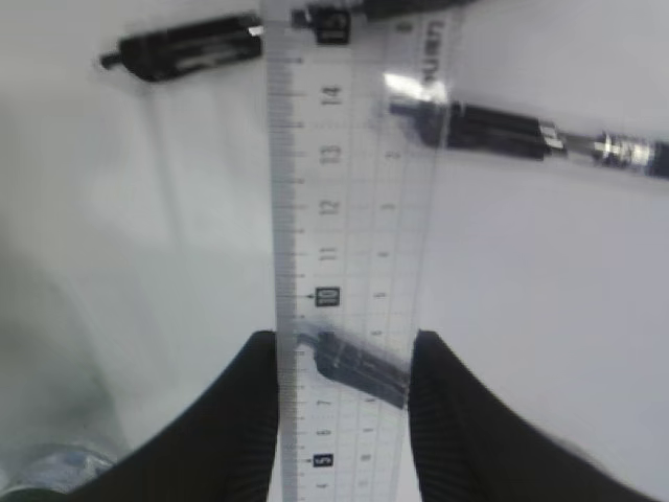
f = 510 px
What's the distance to point (358,294) from the camera position (cm)? Reply in plain English.
Around 11.2 centimeters.
Estimate depth: point (215,441). (in cm) Reply in plain English.
The camera is 7.5 centimeters from point (215,441).
From where the camera sits, does point (528,370) lie nearer than point (647,28)?
no
How far does the camera sit from point (576,299) (cm)? Reply in plain English.
That's 19.8 centimeters.
Tell me the distance from the viewpoint to point (83,359). (in cm) Reply in plain English.
21.3 centimeters.
distance camera point (640,25)
(in cm) Reply in plain English.
It's roughly 17.4 centimeters from the lens.
